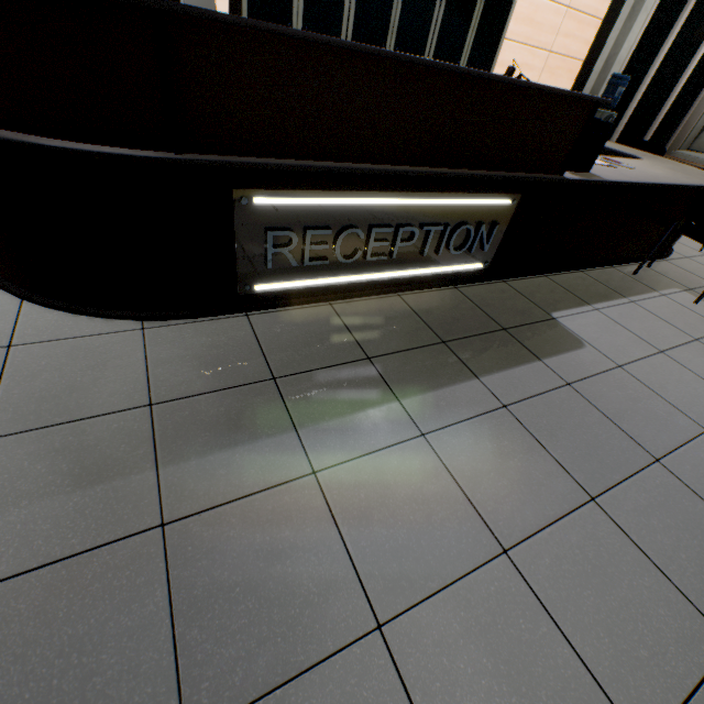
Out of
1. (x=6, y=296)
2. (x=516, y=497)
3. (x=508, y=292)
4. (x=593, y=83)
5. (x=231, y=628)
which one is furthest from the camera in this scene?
(x=593, y=83)

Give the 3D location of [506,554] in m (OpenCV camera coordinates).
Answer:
(0.52, 0.69, 1.19)

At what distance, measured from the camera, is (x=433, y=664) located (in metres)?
0.94

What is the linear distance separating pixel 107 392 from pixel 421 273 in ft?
6.08

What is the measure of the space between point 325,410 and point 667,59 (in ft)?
33.0

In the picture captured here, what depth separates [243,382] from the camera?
1.57 metres

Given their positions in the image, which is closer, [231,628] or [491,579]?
[231,628]

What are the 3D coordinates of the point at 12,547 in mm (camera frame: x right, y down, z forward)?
(-946, 544, 981)

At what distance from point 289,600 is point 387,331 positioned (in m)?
1.37

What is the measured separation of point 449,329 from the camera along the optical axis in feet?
7.05

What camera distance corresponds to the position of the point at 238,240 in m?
1.66

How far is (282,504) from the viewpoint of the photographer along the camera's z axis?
46.9 inches

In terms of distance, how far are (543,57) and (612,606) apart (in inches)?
285

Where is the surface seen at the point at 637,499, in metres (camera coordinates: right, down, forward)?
(1.17, 0.61, 1.44)

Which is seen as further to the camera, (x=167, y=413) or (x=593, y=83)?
(x=593, y=83)

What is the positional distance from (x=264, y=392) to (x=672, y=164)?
526 cm

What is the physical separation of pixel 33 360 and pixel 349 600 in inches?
61.1

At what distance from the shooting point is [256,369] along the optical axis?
1640 mm

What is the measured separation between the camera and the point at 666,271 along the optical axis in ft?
11.8

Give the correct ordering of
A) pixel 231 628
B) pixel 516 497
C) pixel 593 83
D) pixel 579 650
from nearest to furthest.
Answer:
1. pixel 231 628
2. pixel 579 650
3. pixel 516 497
4. pixel 593 83

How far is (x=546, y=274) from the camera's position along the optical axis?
3025 millimetres

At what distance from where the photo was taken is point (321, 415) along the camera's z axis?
1.50 metres

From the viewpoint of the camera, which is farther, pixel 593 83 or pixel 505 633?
pixel 593 83
